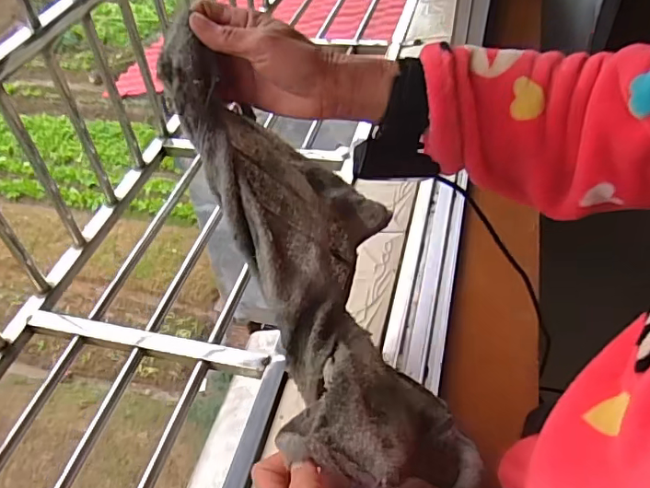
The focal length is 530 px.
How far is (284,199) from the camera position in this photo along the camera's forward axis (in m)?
0.46

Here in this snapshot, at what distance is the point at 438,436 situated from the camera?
1.476 feet

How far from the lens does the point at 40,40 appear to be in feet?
2.23

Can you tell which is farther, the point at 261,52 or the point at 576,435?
the point at 261,52

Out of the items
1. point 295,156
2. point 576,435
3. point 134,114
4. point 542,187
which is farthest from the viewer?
point 134,114

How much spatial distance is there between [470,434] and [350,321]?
0.657 ft

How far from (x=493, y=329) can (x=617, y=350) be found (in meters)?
0.28

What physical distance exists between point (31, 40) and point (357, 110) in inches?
19.18

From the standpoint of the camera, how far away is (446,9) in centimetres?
135.1

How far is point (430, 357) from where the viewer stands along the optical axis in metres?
0.59

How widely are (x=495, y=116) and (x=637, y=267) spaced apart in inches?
16.75

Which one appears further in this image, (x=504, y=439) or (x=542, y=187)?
(x=504, y=439)

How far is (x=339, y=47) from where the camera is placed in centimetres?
130.4

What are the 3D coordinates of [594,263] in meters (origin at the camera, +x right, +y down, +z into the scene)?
(0.357, 0.028, 0.714)

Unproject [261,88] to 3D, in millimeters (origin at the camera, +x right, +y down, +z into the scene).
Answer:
(-52, -126, 438)

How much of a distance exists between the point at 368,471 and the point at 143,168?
0.78 meters

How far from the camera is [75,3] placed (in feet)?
2.45

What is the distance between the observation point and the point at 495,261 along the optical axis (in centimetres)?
62.9

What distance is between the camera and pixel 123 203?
2.968 feet

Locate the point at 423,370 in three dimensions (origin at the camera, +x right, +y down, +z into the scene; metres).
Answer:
(0.109, 0.142, 0.584)

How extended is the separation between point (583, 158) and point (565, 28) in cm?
148.2

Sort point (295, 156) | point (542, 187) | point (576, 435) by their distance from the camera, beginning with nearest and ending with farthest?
point (576, 435) → point (542, 187) → point (295, 156)

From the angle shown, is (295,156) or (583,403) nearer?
(583,403)
